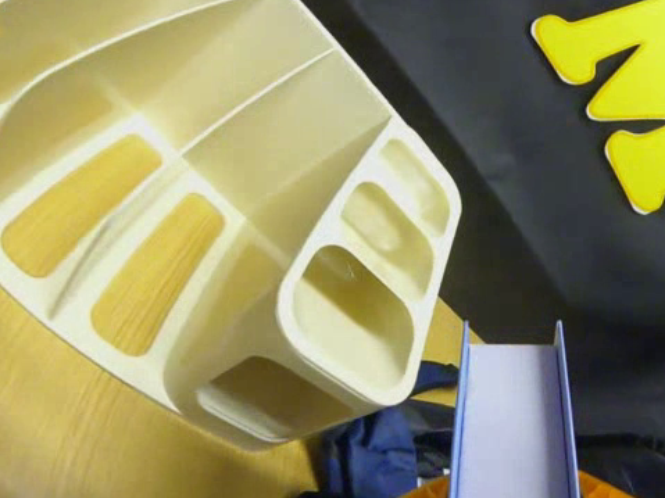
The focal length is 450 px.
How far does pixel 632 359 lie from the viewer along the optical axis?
0.61 meters

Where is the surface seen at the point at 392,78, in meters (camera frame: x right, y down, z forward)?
(0.054, -0.234, 0.500)

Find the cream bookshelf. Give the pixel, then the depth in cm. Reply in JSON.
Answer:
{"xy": [189, 182], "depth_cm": 39.4}

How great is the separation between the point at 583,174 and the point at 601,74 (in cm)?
16.1

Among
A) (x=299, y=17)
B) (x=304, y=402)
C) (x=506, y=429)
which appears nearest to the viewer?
(x=506, y=429)

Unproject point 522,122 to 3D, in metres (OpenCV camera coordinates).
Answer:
(0.224, -0.188, 0.498)

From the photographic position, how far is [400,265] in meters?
0.30

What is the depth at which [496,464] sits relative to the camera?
10.8 centimetres

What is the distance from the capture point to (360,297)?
0.908 ft

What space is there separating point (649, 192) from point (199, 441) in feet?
2.07

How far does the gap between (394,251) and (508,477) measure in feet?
0.72

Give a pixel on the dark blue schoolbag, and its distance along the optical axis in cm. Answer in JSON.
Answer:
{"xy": [369, 457], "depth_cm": 31.2}

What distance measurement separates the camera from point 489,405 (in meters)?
0.13

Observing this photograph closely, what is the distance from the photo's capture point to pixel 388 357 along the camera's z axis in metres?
0.25

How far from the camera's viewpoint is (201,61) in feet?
1.10

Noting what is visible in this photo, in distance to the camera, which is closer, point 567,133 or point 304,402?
point 304,402

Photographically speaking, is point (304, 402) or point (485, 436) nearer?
point (485, 436)

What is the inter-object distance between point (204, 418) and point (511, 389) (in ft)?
0.71

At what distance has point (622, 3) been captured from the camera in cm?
37.9
